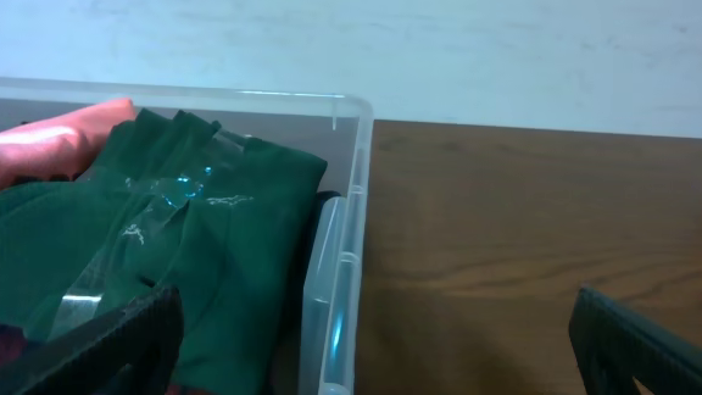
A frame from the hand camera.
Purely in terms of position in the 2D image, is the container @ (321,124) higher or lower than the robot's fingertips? higher
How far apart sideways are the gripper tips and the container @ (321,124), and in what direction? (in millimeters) left: 47 mm
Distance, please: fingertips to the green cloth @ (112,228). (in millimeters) roughly 138 mm
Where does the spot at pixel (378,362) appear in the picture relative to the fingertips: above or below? below
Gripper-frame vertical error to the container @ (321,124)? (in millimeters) down: 29 mm
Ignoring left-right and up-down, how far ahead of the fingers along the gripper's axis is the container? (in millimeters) roughly 245 mm
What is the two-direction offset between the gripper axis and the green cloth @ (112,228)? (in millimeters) left: 115 mm, down: 21 mm
